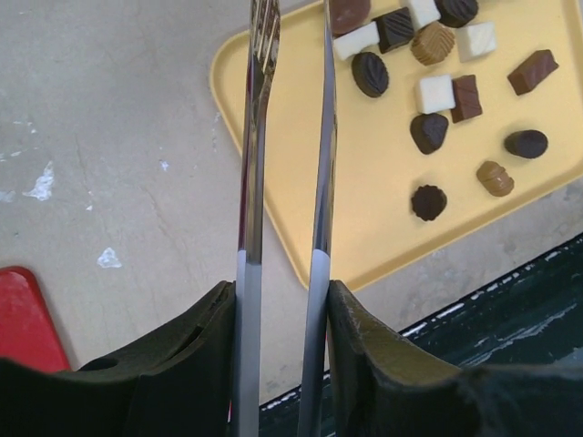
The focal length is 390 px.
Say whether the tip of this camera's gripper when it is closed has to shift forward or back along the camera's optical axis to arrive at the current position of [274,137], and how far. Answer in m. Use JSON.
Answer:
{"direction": "forward", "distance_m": 0.159}

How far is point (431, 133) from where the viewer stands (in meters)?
0.310

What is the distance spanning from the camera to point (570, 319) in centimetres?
38.3

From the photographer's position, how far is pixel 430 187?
32.1 cm

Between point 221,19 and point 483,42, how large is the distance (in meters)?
0.204

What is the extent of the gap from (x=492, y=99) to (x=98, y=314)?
14.65 inches

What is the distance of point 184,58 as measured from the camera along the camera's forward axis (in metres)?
0.288

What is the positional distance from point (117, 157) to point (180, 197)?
0.174ft

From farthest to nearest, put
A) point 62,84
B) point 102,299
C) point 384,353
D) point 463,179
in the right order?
point 463,179, point 102,299, point 62,84, point 384,353

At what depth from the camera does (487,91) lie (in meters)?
0.329

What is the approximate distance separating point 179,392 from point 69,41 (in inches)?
11.33

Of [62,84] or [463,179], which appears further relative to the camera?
[463,179]

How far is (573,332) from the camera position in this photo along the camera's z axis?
1.268 ft

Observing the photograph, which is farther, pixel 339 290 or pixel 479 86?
pixel 479 86

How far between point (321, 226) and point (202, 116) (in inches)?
7.32

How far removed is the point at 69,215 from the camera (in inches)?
11.63

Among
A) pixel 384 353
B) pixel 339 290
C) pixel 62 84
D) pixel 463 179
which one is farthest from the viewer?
pixel 463 179

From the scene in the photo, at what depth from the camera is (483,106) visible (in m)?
0.331

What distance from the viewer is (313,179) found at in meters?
0.319

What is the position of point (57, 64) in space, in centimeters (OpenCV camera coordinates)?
(-16.2, -10.7, 27.5)

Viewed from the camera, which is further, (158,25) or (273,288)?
(273,288)

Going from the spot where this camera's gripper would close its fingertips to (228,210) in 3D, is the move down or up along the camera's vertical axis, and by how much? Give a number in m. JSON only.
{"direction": "up", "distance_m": 0.033}

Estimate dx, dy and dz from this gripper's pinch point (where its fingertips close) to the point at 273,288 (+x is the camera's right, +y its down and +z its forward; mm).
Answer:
(-12, 33, 185)

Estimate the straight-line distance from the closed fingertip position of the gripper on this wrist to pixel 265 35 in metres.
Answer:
0.098

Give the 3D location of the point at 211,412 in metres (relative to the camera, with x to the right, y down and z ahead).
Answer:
(-0.020, 0.048, 0.096)

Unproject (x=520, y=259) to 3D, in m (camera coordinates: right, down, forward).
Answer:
(0.222, 0.040, 0.369)

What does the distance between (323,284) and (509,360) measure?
0.340 meters
